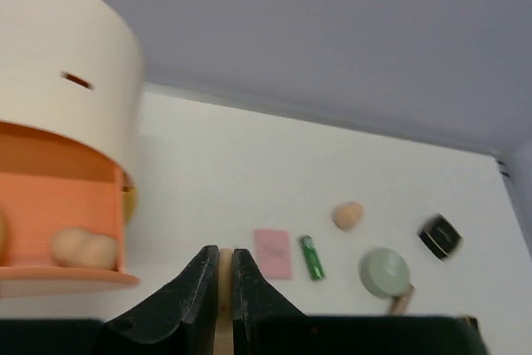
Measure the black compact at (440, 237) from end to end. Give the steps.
True size ≈ 7.0 cm
Endpoints: (426, 222), (454, 251)
Size in the image = √((454 - 426)² + (251 - 222)²) = 40 px
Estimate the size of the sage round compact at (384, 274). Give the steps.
True size ≈ 7.7 cm
Endpoints: (384, 248), (384, 298)
Size in the image = 298 - 248 = 50 px
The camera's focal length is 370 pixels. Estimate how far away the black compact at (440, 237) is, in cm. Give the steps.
Depth = focal length × true size / size in the image = 370 × 7.0 / 40 = 64.8 cm
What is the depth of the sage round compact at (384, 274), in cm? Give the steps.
Depth = focal length × true size / size in the image = 370 × 7.7 / 50 = 57.0 cm
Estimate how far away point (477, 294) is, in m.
0.651
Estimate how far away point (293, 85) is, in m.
0.650
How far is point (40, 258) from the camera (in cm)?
29.3
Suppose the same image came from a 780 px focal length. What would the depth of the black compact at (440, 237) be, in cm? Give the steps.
Depth = focal length × true size / size in the image = 780 × 7.0 / 40 = 136.5 cm
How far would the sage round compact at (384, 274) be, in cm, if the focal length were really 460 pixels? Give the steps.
Depth = focal length × true size / size in the image = 460 × 7.7 / 50 = 70.8 cm
